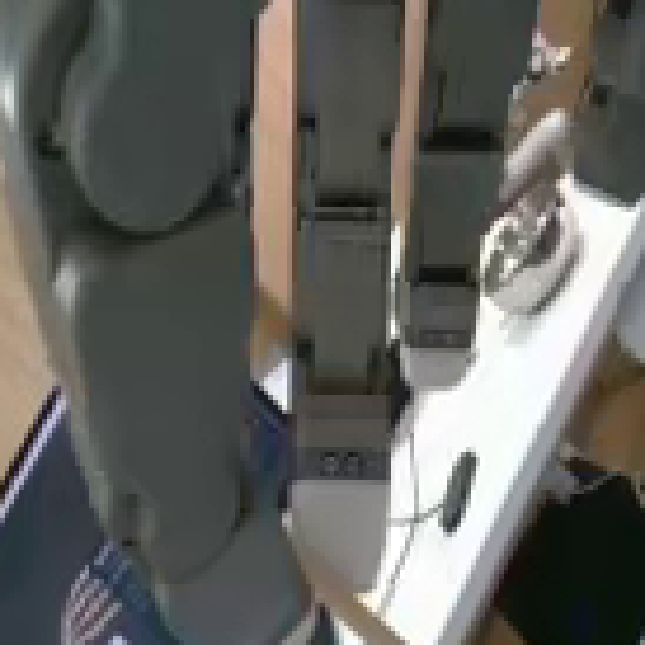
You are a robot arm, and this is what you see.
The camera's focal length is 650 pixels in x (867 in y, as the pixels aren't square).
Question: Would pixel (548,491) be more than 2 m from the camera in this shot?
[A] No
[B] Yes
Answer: [A]

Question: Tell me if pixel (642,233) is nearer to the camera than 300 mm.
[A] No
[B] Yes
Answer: [A]

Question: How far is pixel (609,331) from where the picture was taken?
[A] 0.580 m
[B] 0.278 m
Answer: [A]

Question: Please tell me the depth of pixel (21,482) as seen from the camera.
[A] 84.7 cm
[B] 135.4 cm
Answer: [A]

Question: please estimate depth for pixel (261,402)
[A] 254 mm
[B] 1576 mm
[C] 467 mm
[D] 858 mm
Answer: [D]

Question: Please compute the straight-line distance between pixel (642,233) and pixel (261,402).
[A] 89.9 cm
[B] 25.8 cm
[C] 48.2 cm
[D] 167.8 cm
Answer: [C]

